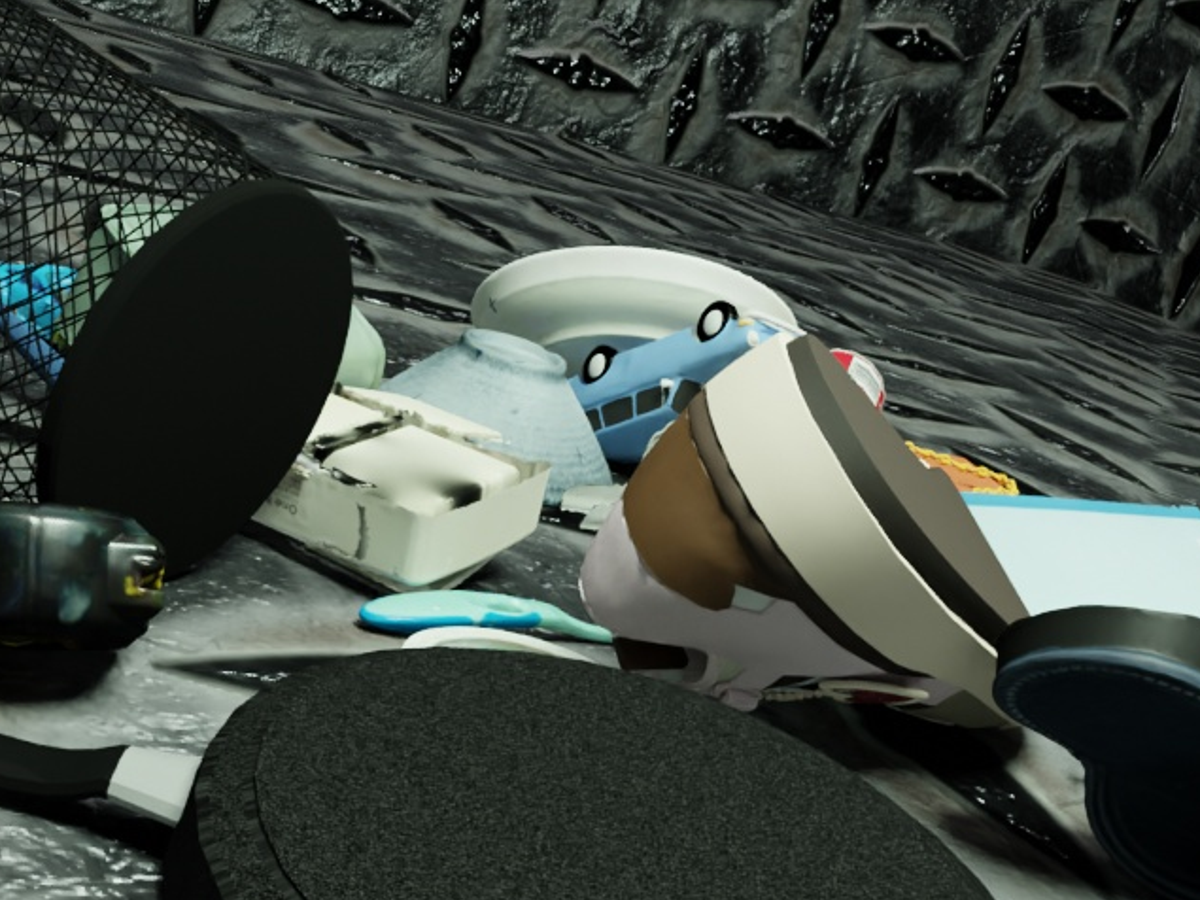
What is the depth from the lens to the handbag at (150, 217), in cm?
78.7
